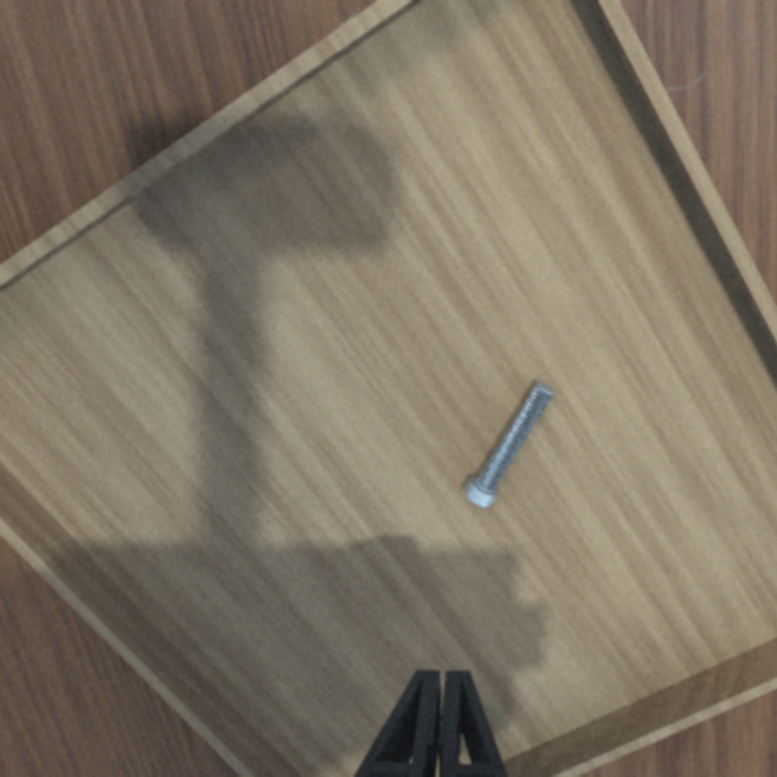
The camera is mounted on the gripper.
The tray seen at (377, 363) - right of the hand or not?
No.

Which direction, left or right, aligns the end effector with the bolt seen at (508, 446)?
Right, as far as I can tell.

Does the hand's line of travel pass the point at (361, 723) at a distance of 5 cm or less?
No.

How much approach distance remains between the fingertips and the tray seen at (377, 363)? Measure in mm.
About 68 mm, forward only.

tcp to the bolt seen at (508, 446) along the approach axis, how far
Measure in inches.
Close to 2.4 in.

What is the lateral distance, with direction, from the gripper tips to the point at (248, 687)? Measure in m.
0.061 m to the left or so.

